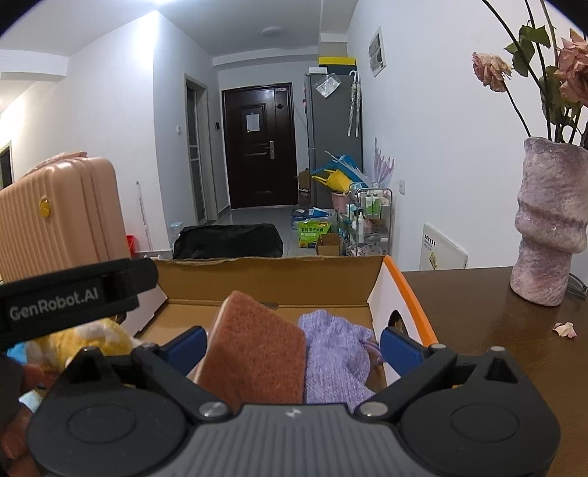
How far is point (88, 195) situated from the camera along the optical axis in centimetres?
30.5

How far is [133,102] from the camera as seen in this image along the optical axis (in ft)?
6.445

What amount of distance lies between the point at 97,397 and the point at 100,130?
316.1 cm

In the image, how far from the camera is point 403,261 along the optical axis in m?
1.618

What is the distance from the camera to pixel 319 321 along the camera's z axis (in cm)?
24.8

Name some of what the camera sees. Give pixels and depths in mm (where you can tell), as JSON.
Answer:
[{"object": "petal", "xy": [564, 328]}, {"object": "plush toy", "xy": [85, 341]}, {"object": "black strap", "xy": [74, 294], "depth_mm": 65}, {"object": "purple knitted cloth", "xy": [334, 356], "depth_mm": 192}, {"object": "brown-faced sponge", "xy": [257, 349], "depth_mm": 177}, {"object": "box", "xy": [272, 283], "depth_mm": 335}]

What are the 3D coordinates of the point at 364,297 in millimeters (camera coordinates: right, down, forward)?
(86, 40, 331)

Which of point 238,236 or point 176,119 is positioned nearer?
point 238,236

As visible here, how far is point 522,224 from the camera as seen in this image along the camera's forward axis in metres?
0.294

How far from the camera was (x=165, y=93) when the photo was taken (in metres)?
2.180

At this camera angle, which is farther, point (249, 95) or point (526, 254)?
point (249, 95)

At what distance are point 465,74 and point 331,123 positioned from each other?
6.562 feet

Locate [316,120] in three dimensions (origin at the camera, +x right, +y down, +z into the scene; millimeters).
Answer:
(215, -1461, 2488)

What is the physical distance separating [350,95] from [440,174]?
1867mm

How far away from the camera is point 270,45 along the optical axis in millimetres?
3124

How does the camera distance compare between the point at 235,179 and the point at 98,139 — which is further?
the point at 235,179

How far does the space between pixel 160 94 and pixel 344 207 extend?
7.061 feet

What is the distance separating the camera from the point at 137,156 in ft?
7.202
